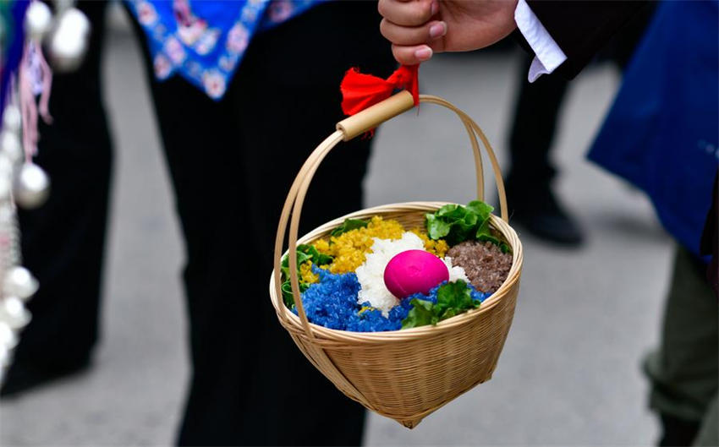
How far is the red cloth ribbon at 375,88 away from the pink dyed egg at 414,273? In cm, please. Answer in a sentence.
The distance from the red cloth ribbon at 375,88 to the pink dyed egg at 414,273 is 17 cm.
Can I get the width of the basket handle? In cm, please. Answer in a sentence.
The physical width of the basket handle comes out to 20 cm.
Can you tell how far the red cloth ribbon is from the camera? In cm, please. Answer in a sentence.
The scene depth at the red cloth ribbon is 124 cm.
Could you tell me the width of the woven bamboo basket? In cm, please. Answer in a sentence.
From the image, the width of the woven bamboo basket is estimated at 21 cm.
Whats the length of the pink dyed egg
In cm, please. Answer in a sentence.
The estimated length of the pink dyed egg is 6 cm.
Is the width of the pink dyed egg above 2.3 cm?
Yes.
